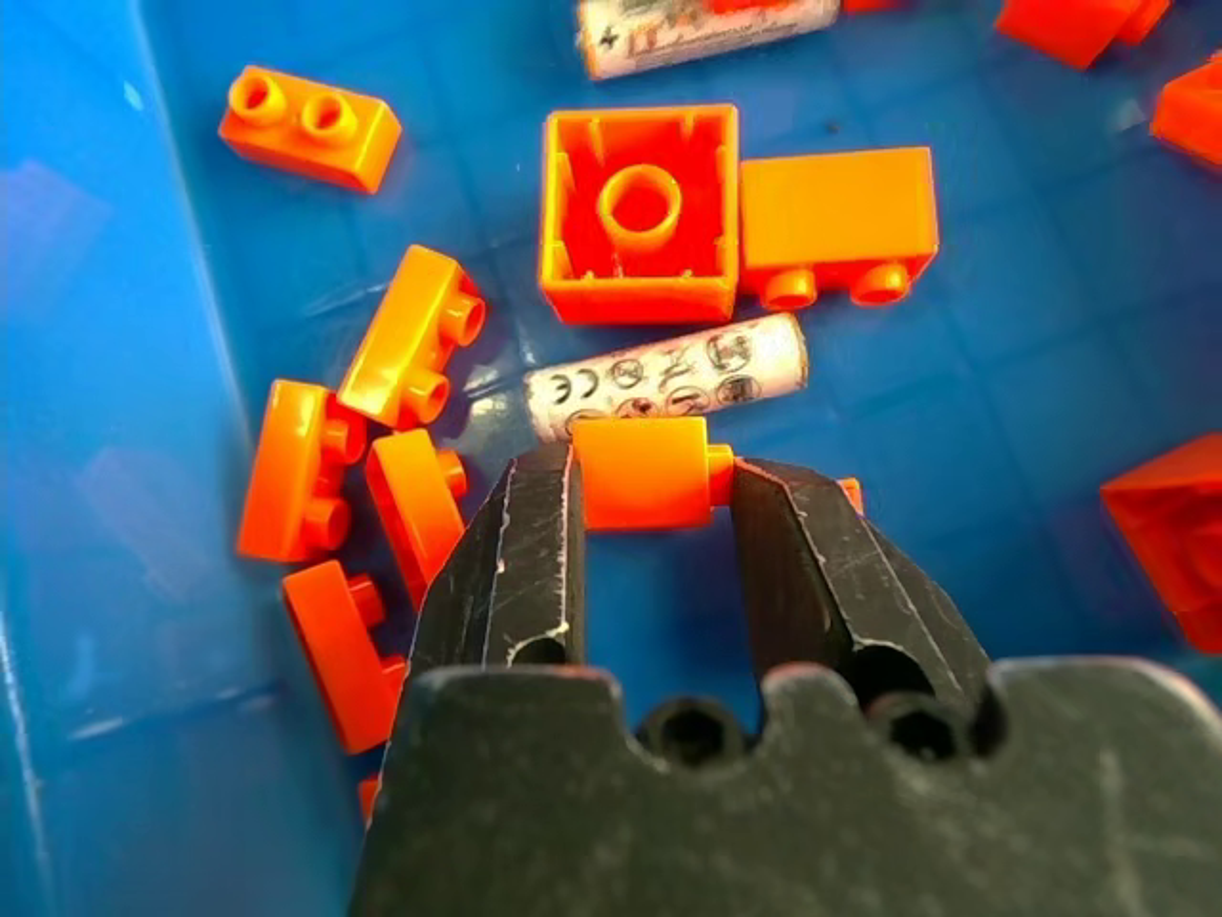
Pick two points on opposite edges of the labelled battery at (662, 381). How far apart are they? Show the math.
True size ≈ 4.6 cm
Edge pixels: (529, 413), (804, 348)
Apparent size = √((804 − 529)² + (413 − 348)²) = 283 px
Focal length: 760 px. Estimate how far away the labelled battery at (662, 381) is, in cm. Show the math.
Distance from the camera = focal length × true size ÷ apparent size = 760 × 4.6 ÷ 283 = 12.4 cm
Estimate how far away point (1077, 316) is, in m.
0.13
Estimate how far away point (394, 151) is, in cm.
14.9
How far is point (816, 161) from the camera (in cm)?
12.4
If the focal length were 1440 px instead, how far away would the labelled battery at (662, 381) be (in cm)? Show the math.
Distance from the camera = focal length × true size ÷ apparent size = 1440 × 4.6 ÷ 283 = 23.4 cm
